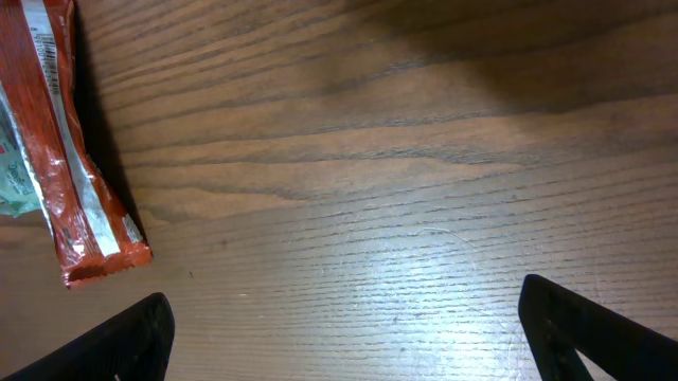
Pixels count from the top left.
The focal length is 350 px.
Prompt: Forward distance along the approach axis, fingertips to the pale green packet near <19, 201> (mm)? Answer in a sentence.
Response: In the gripper's forward direction, the gap from the tips to the pale green packet near <19, 201> measures 111 mm.

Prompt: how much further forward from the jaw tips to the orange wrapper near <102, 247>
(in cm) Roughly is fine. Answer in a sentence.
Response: The gripper's remaining advance to be level with the orange wrapper near <102, 247> is 10 cm.

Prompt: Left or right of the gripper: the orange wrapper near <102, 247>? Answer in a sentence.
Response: Compared with the jaws, the orange wrapper near <102, 247> is off to the left.

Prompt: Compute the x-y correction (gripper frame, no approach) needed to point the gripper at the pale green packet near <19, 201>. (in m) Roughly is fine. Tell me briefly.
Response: The gripper should go 0.19 m left and 0.02 m down.

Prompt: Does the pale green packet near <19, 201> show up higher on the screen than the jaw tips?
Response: Yes.

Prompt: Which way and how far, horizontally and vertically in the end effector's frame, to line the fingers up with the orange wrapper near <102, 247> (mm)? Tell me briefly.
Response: Move the gripper 141 mm left and 46 mm down.

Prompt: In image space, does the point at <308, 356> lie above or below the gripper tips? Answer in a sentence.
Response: In the picture, the point at <308, 356> is below the gripper tips.

